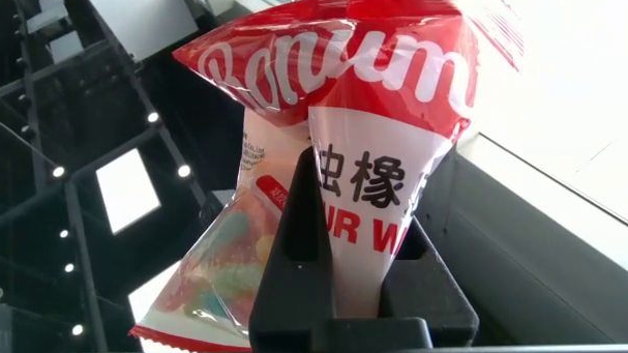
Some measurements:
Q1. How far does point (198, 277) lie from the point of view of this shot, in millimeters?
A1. 122 millimeters.

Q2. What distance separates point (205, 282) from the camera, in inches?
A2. 4.7 inches.

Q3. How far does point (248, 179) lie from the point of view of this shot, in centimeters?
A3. 12.8 centimeters.

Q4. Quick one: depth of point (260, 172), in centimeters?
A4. 12.5 centimeters.

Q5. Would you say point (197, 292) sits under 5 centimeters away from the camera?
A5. No.

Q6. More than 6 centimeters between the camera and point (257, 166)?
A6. Yes.

